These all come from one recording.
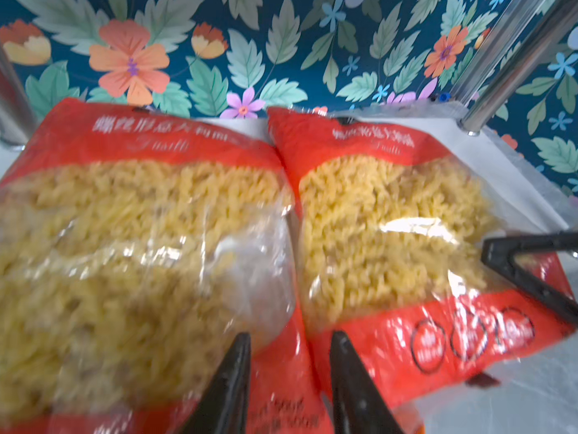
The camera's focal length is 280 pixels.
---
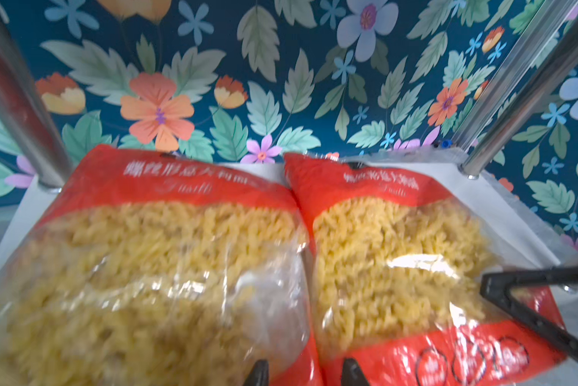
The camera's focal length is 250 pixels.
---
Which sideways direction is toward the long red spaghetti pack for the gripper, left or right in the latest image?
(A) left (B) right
B

